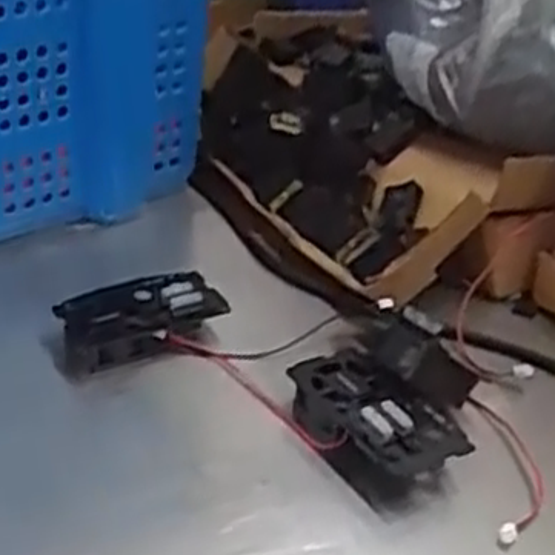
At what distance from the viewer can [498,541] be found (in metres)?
0.48

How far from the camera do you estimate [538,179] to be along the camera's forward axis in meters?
0.62

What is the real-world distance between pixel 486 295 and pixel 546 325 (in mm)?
40

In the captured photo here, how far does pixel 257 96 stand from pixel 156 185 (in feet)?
0.33

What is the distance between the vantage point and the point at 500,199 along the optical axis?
2.022 ft

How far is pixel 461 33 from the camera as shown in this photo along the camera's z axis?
2.174ft

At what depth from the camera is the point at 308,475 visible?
0.51 meters

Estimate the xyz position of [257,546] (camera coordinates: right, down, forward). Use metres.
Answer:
(-0.009, 0.122, 0.462)

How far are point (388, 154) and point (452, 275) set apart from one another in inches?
3.54

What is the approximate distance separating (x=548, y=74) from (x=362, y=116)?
0.12 metres

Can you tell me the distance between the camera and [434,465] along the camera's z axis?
496mm

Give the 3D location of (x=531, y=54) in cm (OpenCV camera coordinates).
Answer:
(14.4, -12.8, 61.9)

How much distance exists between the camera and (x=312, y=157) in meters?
0.70

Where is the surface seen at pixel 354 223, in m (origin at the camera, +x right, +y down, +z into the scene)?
(0.047, -0.033, 0.650)

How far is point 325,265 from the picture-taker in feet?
2.15

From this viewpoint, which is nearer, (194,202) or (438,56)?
(438,56)

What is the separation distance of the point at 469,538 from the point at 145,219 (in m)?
0.35

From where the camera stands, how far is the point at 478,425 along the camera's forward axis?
53.7 cm

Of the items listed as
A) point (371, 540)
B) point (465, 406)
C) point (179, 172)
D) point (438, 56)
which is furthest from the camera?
point (179, 172)

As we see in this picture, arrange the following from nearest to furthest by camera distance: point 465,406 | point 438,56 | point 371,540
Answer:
point 371,540 < point 465,406 < point 438,56

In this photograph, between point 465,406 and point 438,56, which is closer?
point 465,406

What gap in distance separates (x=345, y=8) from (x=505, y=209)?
0.879ft

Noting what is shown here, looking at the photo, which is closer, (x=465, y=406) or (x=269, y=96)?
(x=465, y=406)
